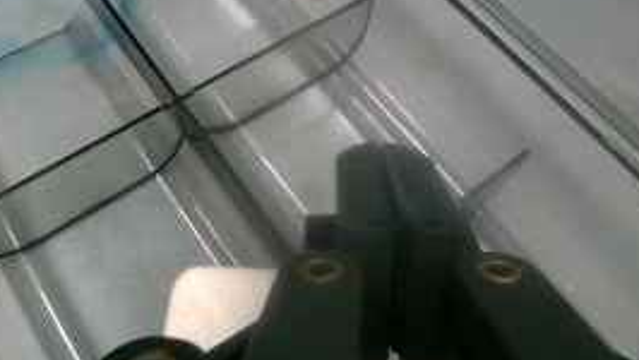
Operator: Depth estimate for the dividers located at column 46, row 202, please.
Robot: 13.5cm
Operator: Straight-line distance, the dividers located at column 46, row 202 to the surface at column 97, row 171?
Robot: 1.4cm
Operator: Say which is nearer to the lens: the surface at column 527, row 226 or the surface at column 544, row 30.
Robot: the surface at column 527, row 226
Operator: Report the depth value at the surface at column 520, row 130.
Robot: 15.3cm
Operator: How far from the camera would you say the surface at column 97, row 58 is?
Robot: 15.7cm
